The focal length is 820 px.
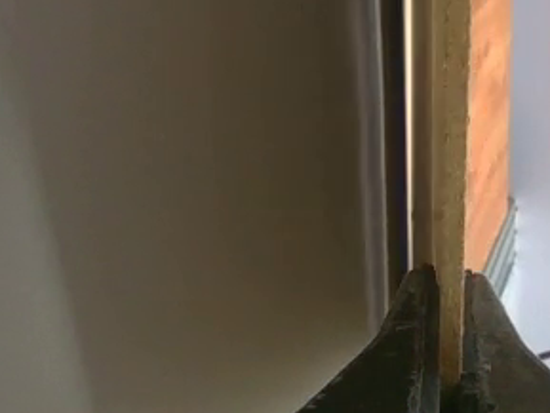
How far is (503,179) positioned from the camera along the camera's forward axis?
0.77 meters

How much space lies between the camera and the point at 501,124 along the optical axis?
0.74 m

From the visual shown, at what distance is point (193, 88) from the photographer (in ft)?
0.83

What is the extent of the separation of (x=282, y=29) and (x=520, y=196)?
62.9 centimetres

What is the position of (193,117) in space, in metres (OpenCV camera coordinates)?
(-0.023, -0.027, 0.256)

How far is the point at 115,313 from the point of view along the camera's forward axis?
0.769 ft

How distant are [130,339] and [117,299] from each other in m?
0.01

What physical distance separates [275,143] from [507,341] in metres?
0.21

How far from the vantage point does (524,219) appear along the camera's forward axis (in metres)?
0.88

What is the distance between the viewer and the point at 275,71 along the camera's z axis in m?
0.30

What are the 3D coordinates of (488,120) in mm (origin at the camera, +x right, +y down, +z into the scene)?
(180, -73, 678)

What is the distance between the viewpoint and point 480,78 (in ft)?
2.10

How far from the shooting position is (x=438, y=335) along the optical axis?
0.10m

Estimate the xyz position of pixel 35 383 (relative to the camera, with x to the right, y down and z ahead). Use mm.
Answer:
(-54, 41, 210)

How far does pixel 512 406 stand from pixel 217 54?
7.79 inches

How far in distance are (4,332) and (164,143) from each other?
0.07m

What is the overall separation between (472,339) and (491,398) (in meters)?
0.02

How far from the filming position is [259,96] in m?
0.29
